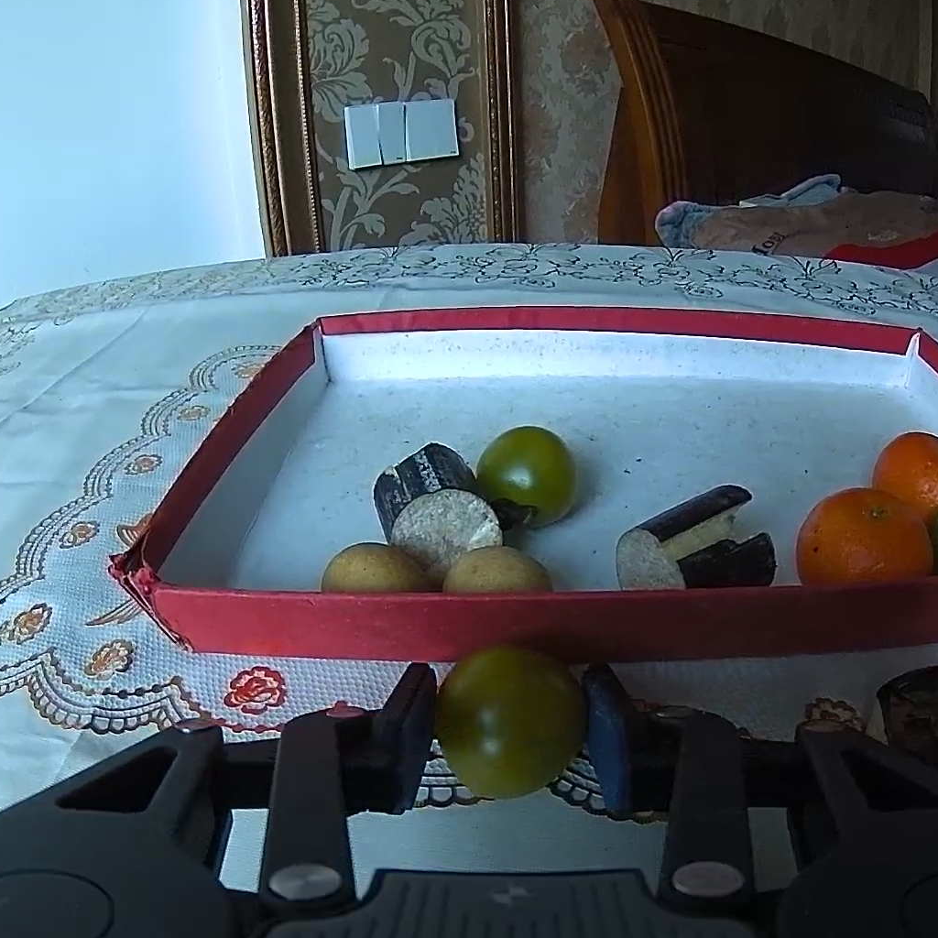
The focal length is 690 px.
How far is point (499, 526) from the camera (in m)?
0.20
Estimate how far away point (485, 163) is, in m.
0.94
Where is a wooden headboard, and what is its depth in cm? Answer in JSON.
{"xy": [726, 114], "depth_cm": 113.0}
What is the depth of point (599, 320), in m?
0.32
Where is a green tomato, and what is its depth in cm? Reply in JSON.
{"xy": [513, 709], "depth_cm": 13.9}
